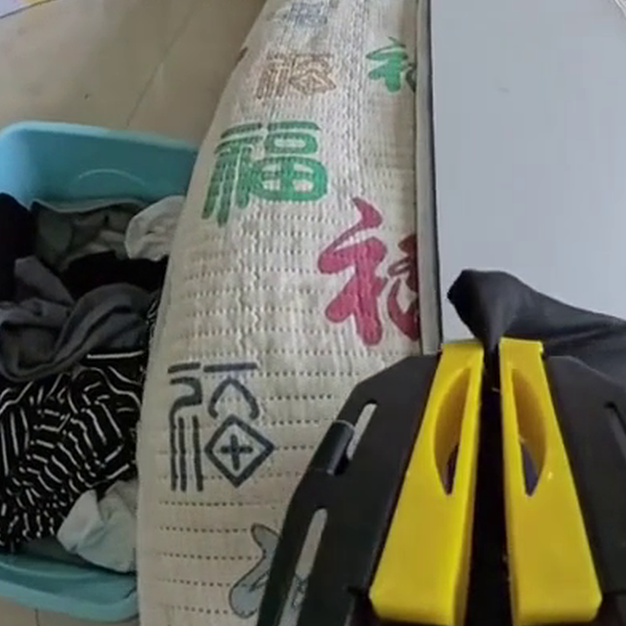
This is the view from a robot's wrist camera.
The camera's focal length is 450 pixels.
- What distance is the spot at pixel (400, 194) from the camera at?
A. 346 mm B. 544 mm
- A
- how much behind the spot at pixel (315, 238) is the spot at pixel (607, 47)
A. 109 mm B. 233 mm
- B
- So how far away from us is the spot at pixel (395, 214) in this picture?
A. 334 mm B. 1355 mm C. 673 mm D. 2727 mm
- A
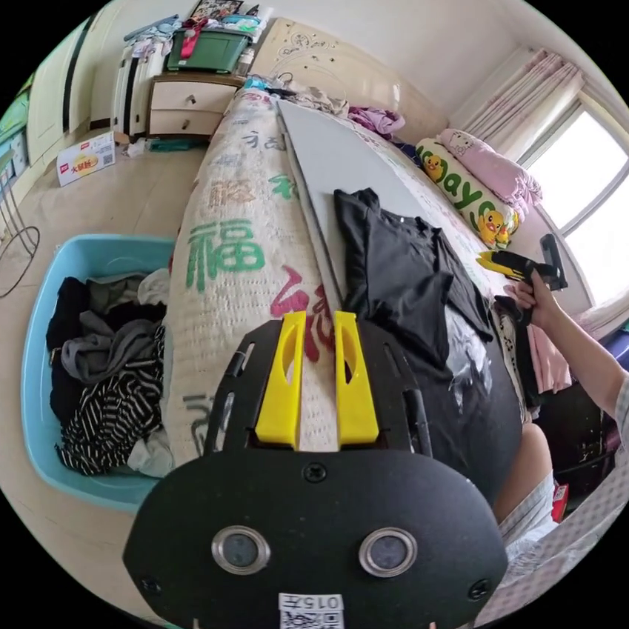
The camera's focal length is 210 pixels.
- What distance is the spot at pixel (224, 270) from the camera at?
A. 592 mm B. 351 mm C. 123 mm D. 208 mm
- D
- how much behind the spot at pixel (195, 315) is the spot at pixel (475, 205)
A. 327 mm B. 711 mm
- B
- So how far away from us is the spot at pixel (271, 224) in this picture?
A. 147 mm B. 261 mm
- B
